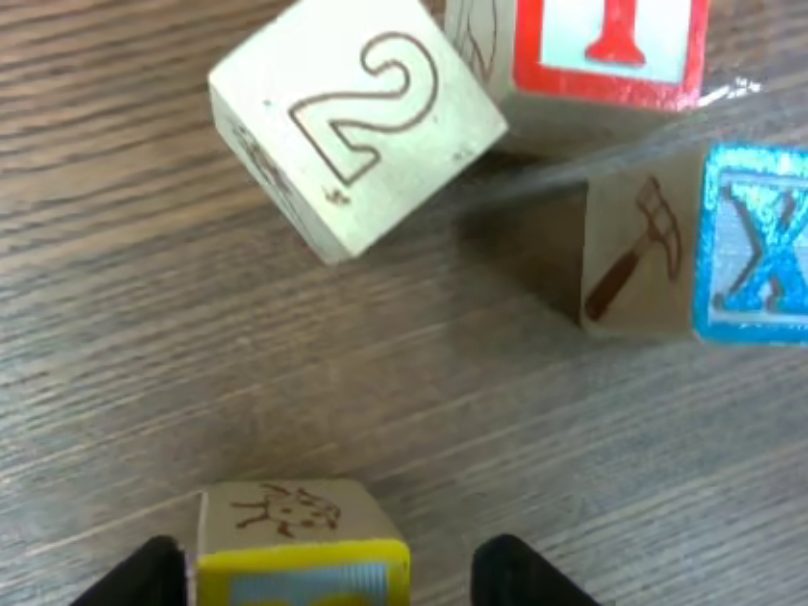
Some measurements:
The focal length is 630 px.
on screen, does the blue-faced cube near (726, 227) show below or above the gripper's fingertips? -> In the photo, the blue-faced cube near (726, 227) is above the gripper's fingertips.
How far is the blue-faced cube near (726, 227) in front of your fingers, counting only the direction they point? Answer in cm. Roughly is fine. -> The forward distance from the fingertips along the gripper's axis to the blue-faced cube near (726, 227) is 2 centimetres.
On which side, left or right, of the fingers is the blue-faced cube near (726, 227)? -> To grasp the blue-faced cube near (726, 227), the jaws have to slide right.
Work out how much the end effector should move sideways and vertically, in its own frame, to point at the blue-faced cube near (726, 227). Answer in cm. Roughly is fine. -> Aligning the claw with the blue-faced cube near (726, 227) in the gripper's frame takes 6 centimetres right and 5 centimetres up.
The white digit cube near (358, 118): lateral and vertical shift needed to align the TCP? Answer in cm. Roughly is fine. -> To line the gripper up with the white digit cube near (358, 118), it should move 0 centimetres right and 6 centimetres up.
